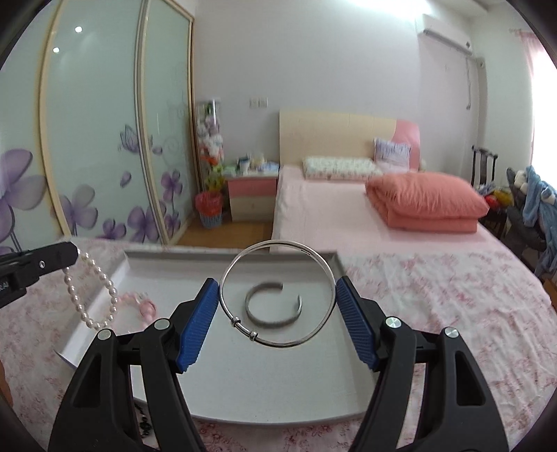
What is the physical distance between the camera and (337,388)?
14.3 cm

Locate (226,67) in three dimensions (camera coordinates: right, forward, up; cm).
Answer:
(-50.5, 165.3, 156.0)

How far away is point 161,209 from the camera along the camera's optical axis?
148.3 cm

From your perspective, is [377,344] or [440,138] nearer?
[377,344]

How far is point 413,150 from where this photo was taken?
1.81 metres

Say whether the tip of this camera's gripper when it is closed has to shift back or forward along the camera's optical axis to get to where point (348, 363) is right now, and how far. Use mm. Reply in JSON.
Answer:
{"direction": "forward", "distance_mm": 35}

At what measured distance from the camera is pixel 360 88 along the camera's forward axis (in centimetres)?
169.1

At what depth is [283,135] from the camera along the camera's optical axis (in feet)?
6.24

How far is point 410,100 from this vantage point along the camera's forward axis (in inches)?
65.82

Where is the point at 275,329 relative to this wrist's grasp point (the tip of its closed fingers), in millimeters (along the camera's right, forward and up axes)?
(-4, 79, -73)

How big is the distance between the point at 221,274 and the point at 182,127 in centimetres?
193.3

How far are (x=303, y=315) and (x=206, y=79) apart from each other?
2.29m

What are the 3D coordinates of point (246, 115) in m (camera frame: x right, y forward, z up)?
(-0.303, 1.893, 1.074)

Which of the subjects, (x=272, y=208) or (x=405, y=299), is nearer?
(x=405, y=299)

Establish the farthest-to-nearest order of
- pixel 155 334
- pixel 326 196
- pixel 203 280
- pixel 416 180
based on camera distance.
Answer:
1. pixel 326 196
2. pixel 416 180
3. pixel 203 280
4. pixel 155 334

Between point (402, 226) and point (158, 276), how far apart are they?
107.4cm

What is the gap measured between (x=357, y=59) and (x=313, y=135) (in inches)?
38.20

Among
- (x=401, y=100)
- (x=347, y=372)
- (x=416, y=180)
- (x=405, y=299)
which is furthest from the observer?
(x=401, y=100)

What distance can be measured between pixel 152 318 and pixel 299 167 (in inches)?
75.66

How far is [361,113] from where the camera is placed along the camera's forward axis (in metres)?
1.81

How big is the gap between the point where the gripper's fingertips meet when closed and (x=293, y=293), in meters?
0.13

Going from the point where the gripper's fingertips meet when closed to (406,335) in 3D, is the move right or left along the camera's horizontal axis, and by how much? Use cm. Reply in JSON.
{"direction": "right", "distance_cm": 4.5}

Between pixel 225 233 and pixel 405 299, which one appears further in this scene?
pixel 225 233

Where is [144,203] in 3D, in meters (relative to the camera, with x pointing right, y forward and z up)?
(-0.941, 1.307, 0.159)

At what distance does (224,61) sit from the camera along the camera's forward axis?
63.80 inches

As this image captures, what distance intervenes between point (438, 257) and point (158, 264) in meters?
0.46

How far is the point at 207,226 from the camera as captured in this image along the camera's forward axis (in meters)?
1.92
